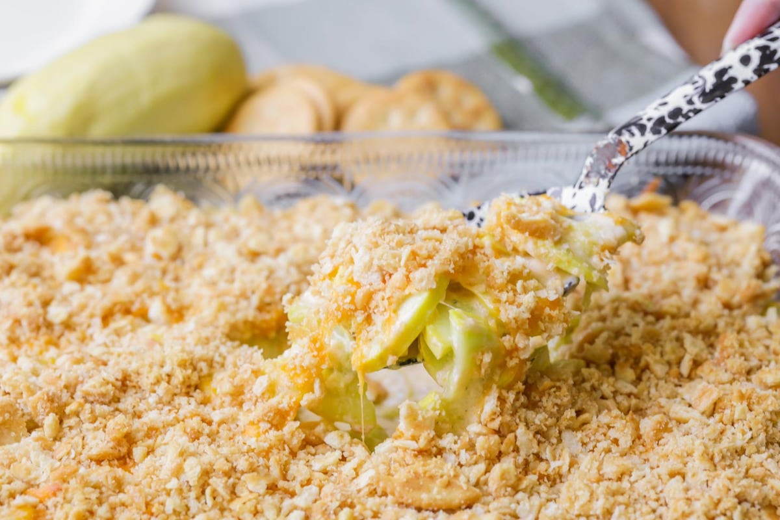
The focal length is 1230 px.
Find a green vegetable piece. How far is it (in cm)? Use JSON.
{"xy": [402, 328], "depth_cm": 31.6}
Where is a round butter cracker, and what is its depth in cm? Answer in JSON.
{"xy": [320, 77], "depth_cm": 48.5}
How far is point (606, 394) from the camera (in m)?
0.334
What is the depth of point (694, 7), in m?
0.489
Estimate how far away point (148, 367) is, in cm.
33.6
